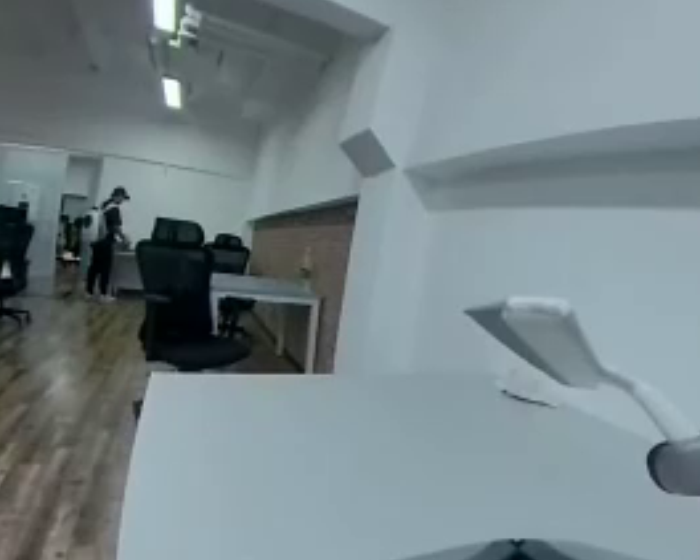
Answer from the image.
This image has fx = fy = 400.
### Please tell me the depth of the spot at (292, 67) as seen from the camera.
[1] 716.8 cm
[2] 196.6 cm
[3] 302.5 cm
[4] 465.7 cm
4

### Is the spot at (213, 436) out past 30 cm from the camera?
[1] Yes
[2] No
1

### Judging from the image, how far is the spot at (213, 436) from the spot at (292, 67)?
[1] 480.0 cm
[2] 220.4 cm
1

### So how far is the spot at (271, 433) from the spot at (523, 412)?
[1] 59.8 cm
[2] 101.7 cm
1

### In the actual world, the spot at (510, 11) is how far from the spot at (677, 205)?
[1] 57.2 cm
[2] 98.9 cm
2

### Measured from the camera, is the spot at (523, 412) farther than the spot at (510, 11)?
[1] No
[2] Yes
1

